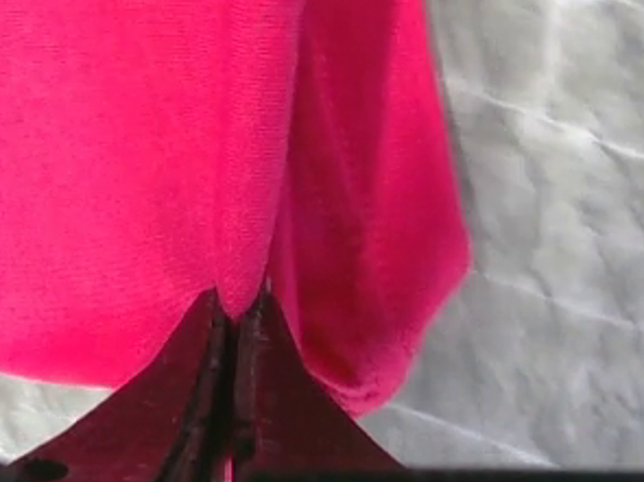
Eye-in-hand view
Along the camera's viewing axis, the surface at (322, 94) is 145 millimetres out.
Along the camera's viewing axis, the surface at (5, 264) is 166 millimetres out.
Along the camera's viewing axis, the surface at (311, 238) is 153 millimetres out.
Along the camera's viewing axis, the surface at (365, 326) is 161 millimetres out.
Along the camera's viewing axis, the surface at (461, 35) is 150 millimetres out.
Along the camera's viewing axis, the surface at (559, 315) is 176 millimetres out.
